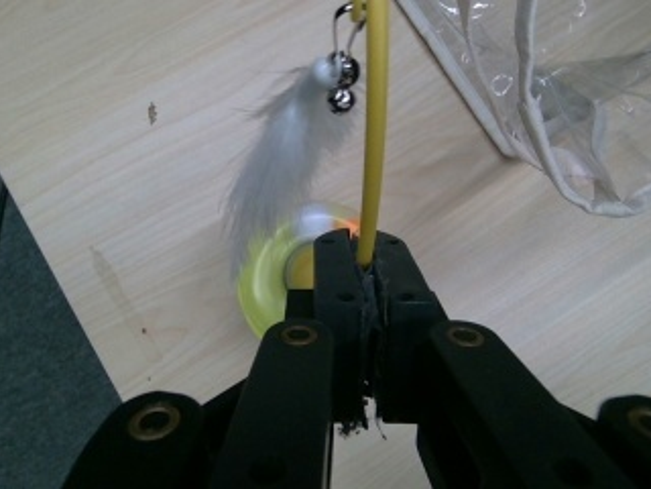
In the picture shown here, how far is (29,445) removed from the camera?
35.70 inches

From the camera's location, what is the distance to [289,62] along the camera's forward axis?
0.324 m

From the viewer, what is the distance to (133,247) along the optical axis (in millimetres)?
305

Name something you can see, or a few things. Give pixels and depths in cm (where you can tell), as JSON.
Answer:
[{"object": "thin yellow rod", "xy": [373, 123]}, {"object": "bag", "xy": [599, 113], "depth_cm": 33.0}, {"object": "white feather", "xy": [279, 153]}]

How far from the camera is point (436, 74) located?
12.94 inches

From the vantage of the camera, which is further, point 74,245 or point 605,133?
point 605,133

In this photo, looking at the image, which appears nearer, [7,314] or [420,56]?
[420,56]

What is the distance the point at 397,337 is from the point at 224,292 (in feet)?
0.781

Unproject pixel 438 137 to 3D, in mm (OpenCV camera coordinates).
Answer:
(82, -78, 325)

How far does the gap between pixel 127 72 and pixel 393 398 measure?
318 millimetres

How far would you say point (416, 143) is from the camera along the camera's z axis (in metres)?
0.323

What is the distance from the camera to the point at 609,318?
32.0 centimetres

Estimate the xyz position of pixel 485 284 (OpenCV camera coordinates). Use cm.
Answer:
(11.4, 2.8, 31.7)

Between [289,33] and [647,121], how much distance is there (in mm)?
277

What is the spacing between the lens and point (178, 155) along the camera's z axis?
0.312 meters

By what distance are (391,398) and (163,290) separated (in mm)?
251

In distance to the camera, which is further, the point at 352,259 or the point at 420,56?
the point at 420,56

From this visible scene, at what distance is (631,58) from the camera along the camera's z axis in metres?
0.337
